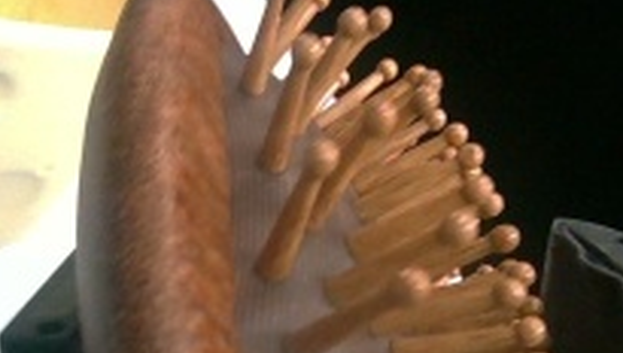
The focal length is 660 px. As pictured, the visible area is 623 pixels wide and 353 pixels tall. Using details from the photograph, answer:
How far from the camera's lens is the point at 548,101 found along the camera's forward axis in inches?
43.49

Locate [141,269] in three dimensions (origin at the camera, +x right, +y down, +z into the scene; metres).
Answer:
(-0.015, 0.008, 0.056)

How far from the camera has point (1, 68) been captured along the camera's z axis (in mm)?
152

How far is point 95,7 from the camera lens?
0.21 meters

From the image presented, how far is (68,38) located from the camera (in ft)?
0.53

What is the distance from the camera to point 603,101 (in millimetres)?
1058

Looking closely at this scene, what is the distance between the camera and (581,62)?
3.513 ft

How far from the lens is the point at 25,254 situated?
245 millimetres

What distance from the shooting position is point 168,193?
60mm

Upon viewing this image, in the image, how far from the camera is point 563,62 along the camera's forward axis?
1086 millimetres

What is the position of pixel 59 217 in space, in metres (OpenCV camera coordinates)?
(-0.103, 0.017, 0.266)
